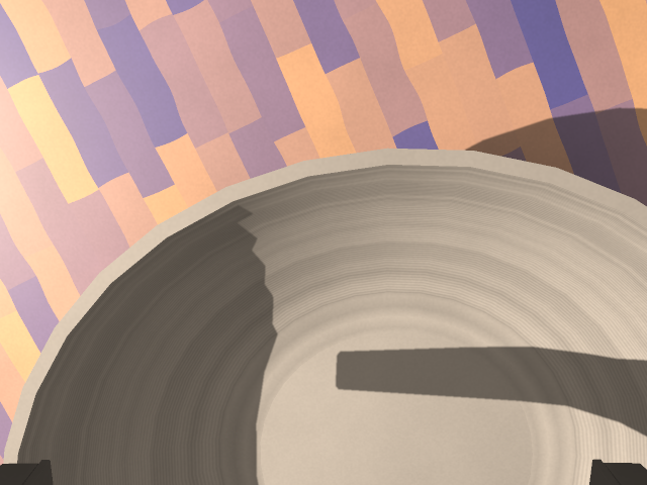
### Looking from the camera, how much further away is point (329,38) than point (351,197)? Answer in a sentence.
Point (329,38) is 0.023 meters farther back.

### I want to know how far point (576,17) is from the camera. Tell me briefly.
0.150 meters from the camera.

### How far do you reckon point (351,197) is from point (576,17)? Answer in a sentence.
It comes to 0.073 meters.

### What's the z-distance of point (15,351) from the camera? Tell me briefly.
0.179 meters.

